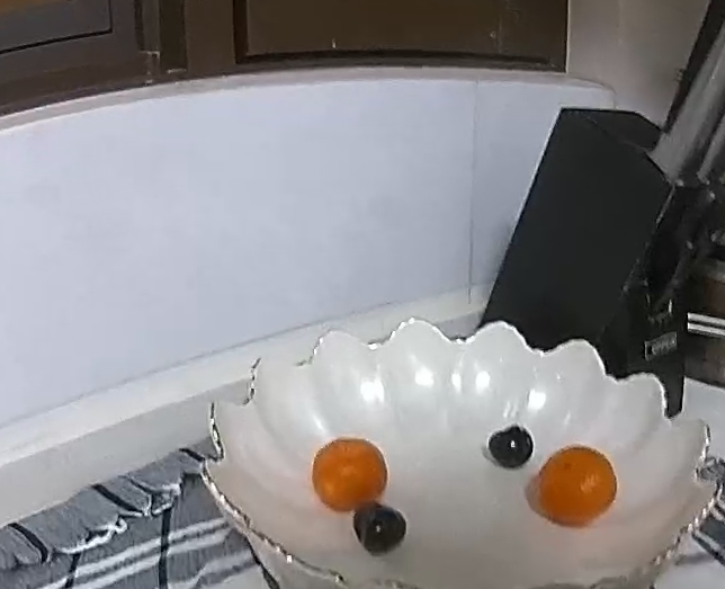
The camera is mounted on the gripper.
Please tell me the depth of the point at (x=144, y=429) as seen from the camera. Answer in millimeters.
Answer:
451
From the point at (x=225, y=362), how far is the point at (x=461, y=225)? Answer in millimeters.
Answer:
232
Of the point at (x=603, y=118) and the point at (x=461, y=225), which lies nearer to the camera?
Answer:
point at (x=603, y=118)
